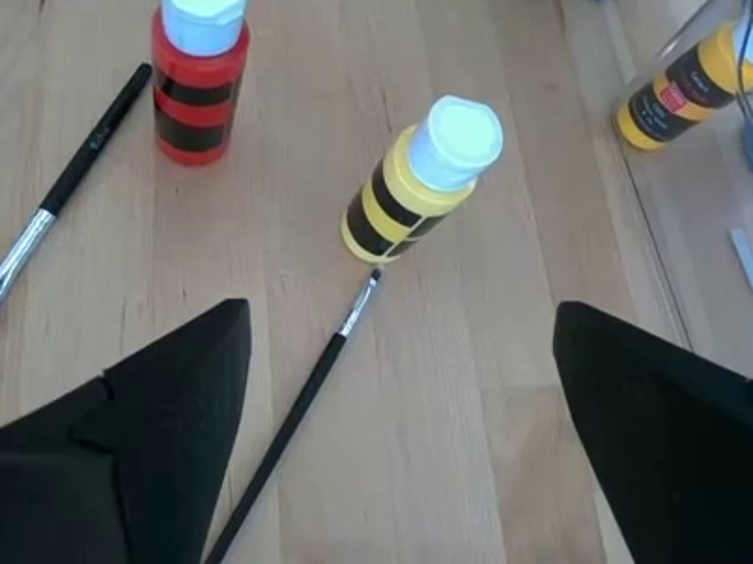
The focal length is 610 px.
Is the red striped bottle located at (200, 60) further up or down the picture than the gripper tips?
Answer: The red striped bottle located at (200, 60) is further up in the picture.
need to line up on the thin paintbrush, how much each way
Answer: 0.036 metres left and 0.105 metres down should do it.
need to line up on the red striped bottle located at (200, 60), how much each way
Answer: 0.062 metres left and 0.035 metres up should do it.
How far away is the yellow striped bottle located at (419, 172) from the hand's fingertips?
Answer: About 0.108 metres from the yellow striped bottle located at (419, 172).
